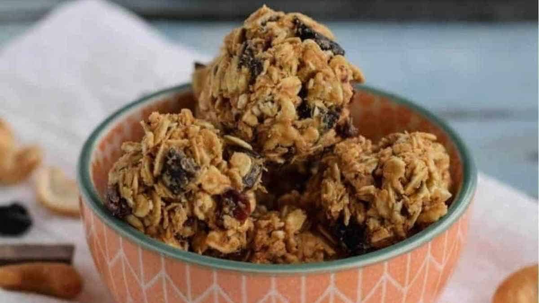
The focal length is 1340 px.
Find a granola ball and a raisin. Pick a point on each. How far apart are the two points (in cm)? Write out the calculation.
Granola ball: pixel (278, 85), depth ≈ 36.1 cm
Raisin: pixel (317, 37), depth ≈ 37.3 cm
Offset across the image ≈ 1.7 cm
Depth offset = 37.3 - 36.1 = 1.2 cm
Distance = √(offset across the image² + depth offset²) = √(1.7² + 1.2²) = 2.1 cm
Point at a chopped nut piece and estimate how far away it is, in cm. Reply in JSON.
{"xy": [57, 191], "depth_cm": 47.7}
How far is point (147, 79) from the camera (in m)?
0.555
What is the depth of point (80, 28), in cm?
58.2
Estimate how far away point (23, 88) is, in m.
0.546
